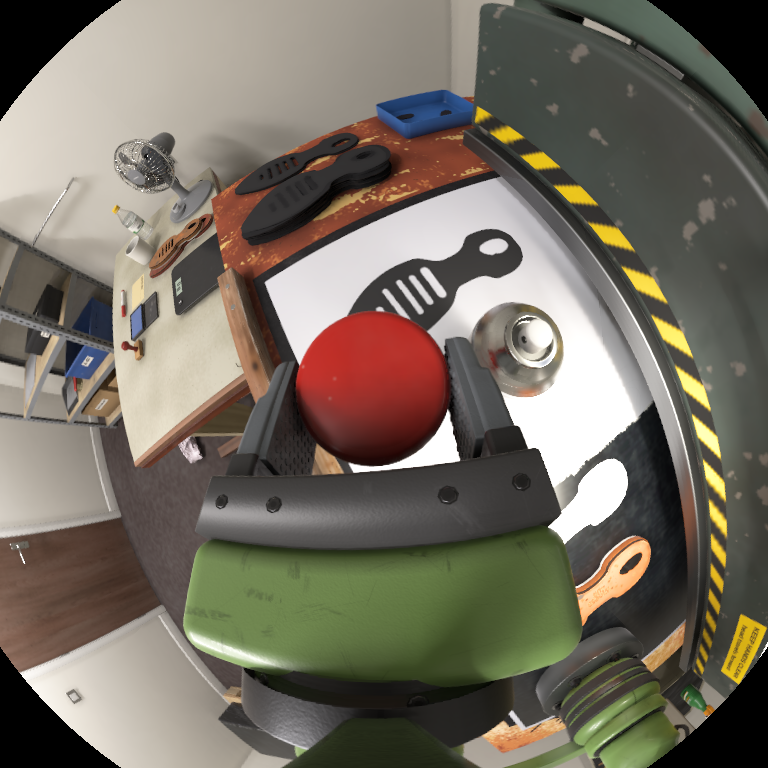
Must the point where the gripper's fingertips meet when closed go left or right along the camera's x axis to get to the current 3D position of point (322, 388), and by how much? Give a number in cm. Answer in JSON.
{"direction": "left", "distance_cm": 2.1}

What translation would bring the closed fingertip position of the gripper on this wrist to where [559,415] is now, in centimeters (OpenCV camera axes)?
(19.9, 3.7, 13.7)

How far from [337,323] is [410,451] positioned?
0.06m

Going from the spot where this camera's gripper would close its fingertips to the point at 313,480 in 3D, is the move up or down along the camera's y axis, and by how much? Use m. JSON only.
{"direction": "down", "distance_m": 0.026}

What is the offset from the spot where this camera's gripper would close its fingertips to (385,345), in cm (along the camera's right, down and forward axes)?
(0.4, -1.3, -2.3)

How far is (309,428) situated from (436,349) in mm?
59

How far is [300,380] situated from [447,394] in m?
0.06

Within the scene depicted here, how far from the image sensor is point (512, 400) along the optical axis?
0.16 m

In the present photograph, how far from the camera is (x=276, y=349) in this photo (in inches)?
13.80

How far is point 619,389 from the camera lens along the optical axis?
0.855ft

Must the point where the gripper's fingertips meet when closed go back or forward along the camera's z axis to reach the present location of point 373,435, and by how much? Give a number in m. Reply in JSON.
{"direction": "back", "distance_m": 0.027}

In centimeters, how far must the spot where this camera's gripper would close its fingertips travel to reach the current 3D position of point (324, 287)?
23.6

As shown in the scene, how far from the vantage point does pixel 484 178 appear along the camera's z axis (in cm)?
35.3

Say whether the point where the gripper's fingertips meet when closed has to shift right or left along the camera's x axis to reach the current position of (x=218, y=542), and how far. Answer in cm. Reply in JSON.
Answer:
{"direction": "left", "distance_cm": 4.0}

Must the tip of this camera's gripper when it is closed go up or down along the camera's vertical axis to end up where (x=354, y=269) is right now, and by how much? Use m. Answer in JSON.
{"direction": "up", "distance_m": 0.139}

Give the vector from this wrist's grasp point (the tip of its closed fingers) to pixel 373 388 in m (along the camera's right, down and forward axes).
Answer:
(0.000, 0.003, -0.024)

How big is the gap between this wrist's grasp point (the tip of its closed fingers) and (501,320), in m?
0.08

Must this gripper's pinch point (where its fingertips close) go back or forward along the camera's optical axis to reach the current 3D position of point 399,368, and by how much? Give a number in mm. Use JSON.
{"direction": "back", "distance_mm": 24}

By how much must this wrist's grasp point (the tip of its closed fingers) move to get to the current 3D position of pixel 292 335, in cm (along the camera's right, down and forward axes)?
(-10.5, -5.6, 18.8)

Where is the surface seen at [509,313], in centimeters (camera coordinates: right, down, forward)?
(7.2, -4.1, 14.7)
